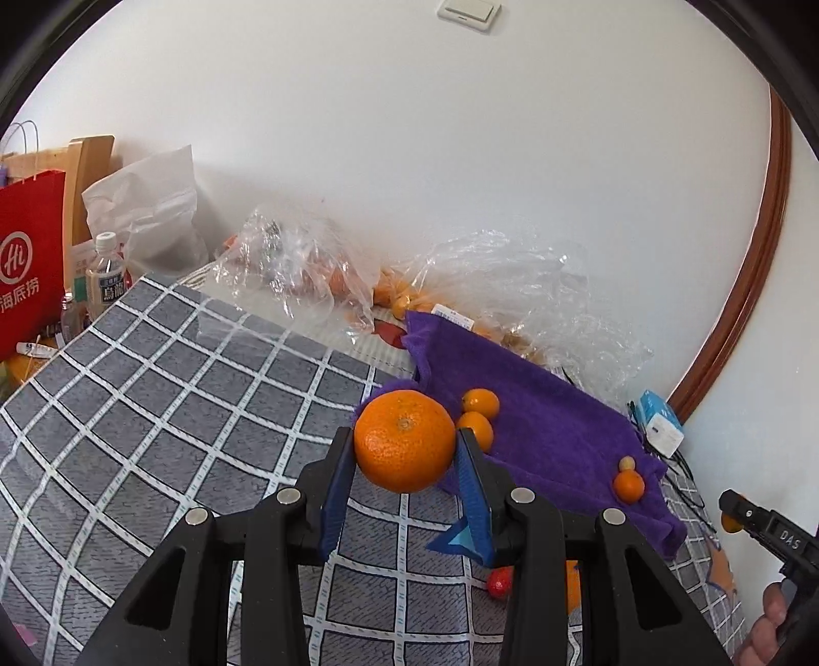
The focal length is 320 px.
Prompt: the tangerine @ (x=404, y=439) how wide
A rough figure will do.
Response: roughly 0.04 metres

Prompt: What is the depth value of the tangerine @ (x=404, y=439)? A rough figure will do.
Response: roughly 0.10 metres

